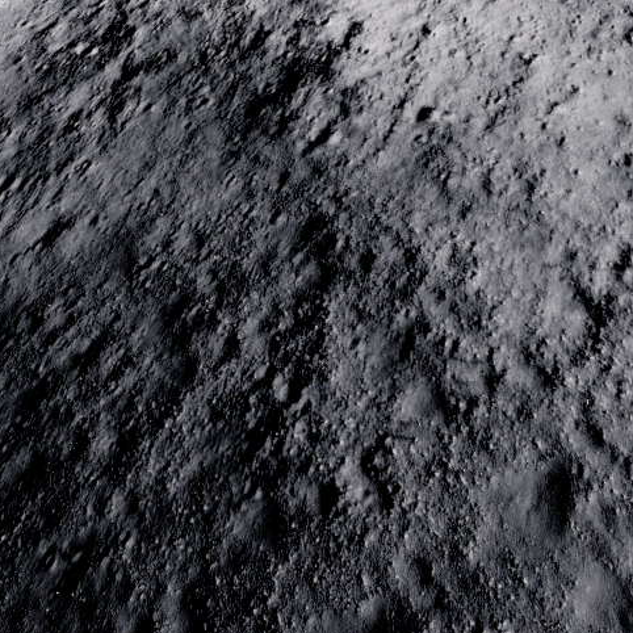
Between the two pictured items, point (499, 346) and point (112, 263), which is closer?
point (499, 346)

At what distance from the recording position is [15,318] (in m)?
11.4

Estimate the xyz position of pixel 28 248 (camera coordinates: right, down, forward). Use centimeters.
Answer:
(-905, -212, 1260)

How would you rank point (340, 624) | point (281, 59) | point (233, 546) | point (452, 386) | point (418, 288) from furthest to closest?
point (281, 59) > point (418, 288) > point (452, 386) > point (233, 546) > point (340, 624)

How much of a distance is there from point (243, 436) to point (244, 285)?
13.1 ft

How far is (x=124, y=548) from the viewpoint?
811 centimetres

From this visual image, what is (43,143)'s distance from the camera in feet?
49.2

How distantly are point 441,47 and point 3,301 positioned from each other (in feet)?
57.1

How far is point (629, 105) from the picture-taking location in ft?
45.4

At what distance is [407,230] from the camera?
11.4 metres

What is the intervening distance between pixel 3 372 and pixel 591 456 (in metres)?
13.7

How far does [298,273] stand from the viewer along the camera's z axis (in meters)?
11.0

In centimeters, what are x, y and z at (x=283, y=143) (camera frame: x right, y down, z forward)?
(-113, -559, 1371)

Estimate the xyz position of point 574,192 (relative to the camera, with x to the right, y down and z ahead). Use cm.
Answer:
(681, -329, 1177)

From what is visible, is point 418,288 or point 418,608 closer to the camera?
point 418,608

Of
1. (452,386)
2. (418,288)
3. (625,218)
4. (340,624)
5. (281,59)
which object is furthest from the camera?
(281,59)

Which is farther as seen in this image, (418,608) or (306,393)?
(306,393)

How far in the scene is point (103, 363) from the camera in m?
10.3

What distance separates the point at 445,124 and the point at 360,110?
2.80 m

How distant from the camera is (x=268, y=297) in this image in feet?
35.2

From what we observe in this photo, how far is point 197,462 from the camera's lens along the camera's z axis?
8.76 meters

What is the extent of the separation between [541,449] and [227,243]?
8.91m

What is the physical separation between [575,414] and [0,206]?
1754 centimetres
